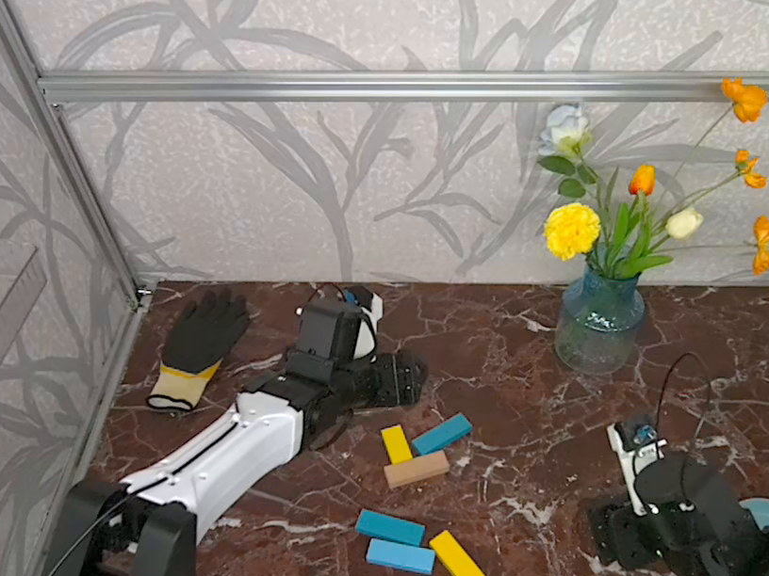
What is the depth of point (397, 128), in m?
1.038
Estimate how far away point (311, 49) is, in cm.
94.1
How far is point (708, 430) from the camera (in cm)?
105.1
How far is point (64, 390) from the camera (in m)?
1.074
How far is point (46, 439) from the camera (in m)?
1.027
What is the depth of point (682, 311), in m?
1.206
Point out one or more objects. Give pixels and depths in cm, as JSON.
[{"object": "blue glass vase", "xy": [597, 326], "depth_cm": 102.7}]
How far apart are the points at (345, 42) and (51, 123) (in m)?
0.434
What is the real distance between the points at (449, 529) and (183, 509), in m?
0.512
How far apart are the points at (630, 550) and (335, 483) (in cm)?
45.6
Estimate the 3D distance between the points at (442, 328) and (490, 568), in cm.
43.0
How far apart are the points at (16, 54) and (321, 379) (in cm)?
62.4
